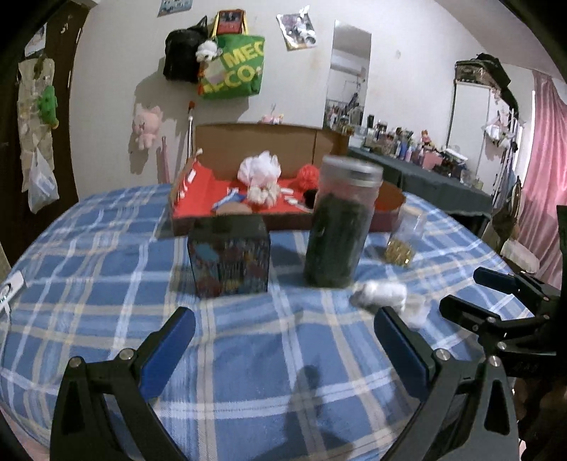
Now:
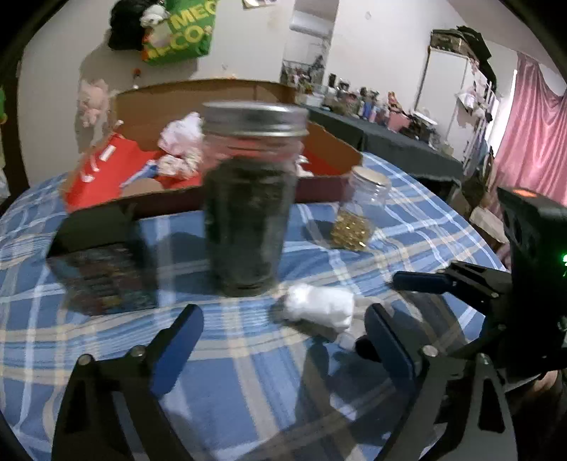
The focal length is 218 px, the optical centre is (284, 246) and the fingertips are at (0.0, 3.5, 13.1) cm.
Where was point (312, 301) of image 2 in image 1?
[380, 289]
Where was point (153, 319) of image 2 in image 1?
[271, 299]
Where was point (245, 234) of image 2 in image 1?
[341, 245]
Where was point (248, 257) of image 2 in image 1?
[339, 261]
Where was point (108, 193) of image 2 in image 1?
[200, 209]
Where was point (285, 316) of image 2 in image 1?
[362, 300]
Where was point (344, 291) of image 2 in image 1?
[400, 284]
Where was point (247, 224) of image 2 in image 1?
[343, 239]
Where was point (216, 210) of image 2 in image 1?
[327, 227]
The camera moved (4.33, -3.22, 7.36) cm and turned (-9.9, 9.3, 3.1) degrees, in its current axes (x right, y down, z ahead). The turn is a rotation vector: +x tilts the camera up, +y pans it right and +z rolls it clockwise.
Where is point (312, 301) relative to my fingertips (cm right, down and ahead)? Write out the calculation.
In image 1: (380, 289)
Lens distortion: small
With the camera's turn undone = (380, 289) rotated by (9.9, -9.3, -3.1) degrees = (340, 246)
Shift in y = 246 - 301 = -55 px
Pixels from centre = 246 - 246 = 0 px
Depth = (focal length × move down - pixels from centre × move ahead) / shift = (218 × (-3.22) - 0 × 7.36) / (-55) = (-701.96 - 0) / (-55) = -701.96 / (-55) = 12.8 cm
Right of the camera = (x - centre x) × depth / focal length = (312 - 284) × 12.8 / 218 = 1.6 cm
Down from the camera = (y - centre y) × depth / focal length = (301 - 246) × 12.8 / 218 = 3.2 cm
Offset = (right, down, depth) - fingertips = (1.6, 3.2, 12.8) - (0.0, 3.5, 13.1) = (1.6, -0.3, -0.3) cm
Between the fingers? yes
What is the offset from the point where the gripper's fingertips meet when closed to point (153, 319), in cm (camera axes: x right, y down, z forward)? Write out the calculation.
In image 1: (271, 299)
Lens distortion: too large to triangulate
Estimated depth ≈ 11.7 cm
Right of the camera ≈ -8.5 cm
Down from the camera ≈ 4.8 cm
Offset = (right, down, depth) - fingertips = (-8.5, 4.8, 11.7) - (0.0, 3.5, 13.1) = (-8.5, 1.3, -1.4) cm
Between the fingers? no
